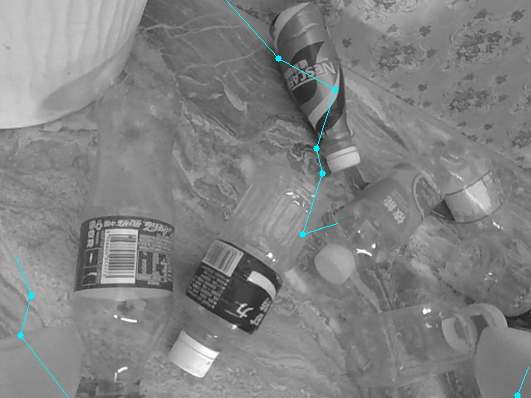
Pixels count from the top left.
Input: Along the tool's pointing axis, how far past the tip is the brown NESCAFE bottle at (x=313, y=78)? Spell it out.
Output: Thirty-three centimetres.
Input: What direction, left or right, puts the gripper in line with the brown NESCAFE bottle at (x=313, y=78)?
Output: Right.
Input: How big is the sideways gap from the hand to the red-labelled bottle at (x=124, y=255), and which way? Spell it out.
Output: Left: nine centimetres.
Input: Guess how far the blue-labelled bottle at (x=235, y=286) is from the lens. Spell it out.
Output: Twenty-seven centimetres.
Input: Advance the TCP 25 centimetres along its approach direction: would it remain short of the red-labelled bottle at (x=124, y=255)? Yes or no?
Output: No.
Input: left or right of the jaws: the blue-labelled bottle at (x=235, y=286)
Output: Left.
